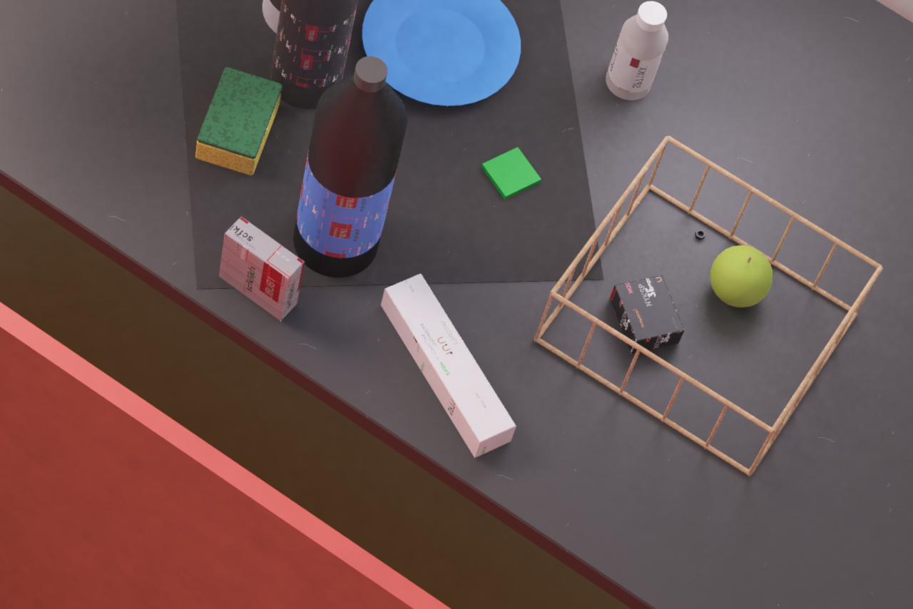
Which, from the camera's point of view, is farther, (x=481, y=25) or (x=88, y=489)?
(x=481, y=25)

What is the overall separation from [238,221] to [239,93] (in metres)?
0.190

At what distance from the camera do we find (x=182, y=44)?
285.7cm

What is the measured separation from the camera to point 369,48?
2871 mm

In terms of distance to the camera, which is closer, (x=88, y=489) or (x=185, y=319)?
(x=88, y=489)

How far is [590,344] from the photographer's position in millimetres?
2750

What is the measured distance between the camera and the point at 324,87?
9.223ft

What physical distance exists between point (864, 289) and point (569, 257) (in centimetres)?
30.8

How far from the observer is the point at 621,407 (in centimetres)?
271.8

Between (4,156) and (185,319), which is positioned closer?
(4,156)

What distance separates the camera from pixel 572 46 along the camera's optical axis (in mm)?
2932

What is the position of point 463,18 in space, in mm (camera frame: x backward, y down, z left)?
(-2923, -311, -8)

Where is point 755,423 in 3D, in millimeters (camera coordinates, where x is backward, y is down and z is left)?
(-2732, 121, -303)

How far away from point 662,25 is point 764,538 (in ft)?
1.811

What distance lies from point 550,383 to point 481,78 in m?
0.365

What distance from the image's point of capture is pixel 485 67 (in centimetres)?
289.1

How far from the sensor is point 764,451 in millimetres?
2711
